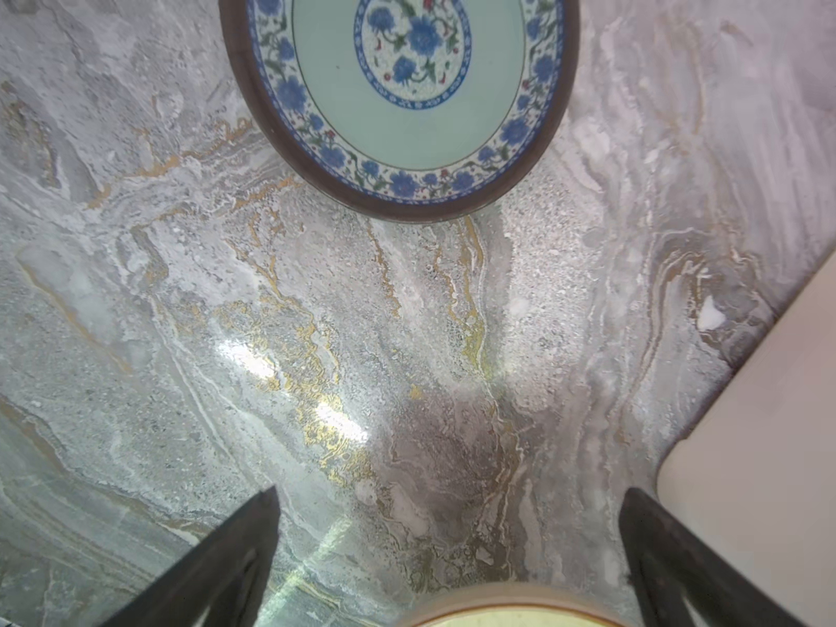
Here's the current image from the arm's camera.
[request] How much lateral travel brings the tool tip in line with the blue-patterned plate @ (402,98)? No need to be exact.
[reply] 20 mm left
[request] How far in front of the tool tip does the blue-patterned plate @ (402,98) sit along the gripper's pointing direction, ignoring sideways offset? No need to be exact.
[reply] about 132 mm
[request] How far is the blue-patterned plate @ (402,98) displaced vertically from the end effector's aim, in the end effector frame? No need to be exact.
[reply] 96 mm up
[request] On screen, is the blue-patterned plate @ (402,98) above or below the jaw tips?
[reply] above
